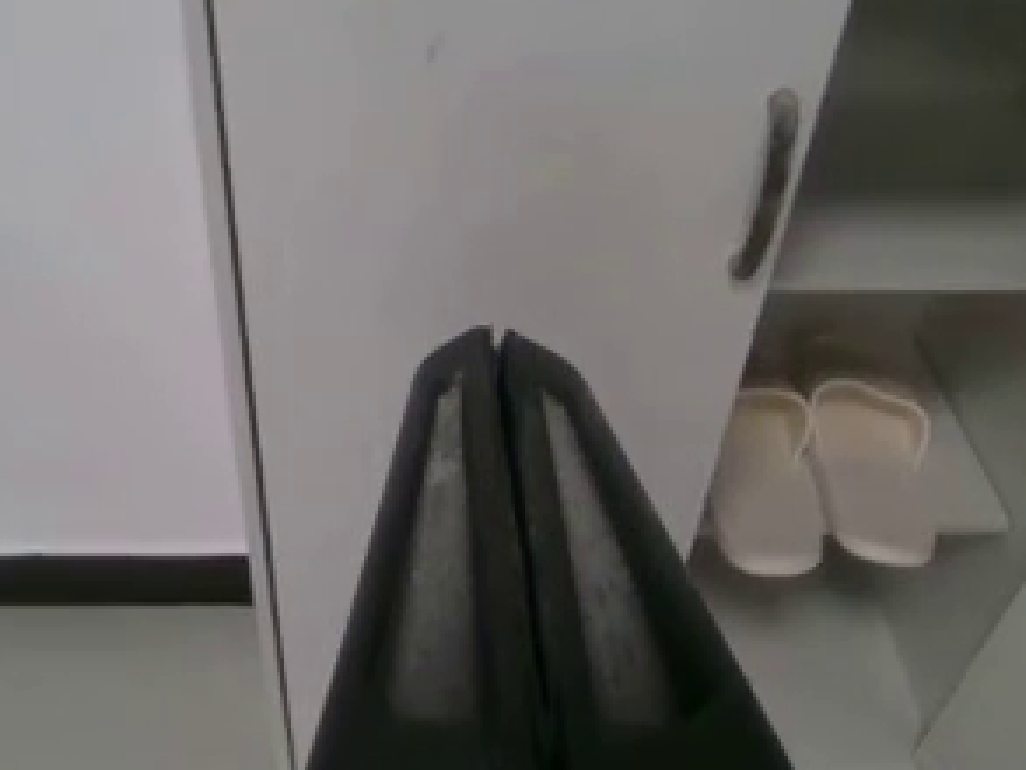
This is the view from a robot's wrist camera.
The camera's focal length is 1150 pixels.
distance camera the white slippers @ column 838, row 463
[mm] 736 millimetres.
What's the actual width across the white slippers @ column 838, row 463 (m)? 0.070 metres.
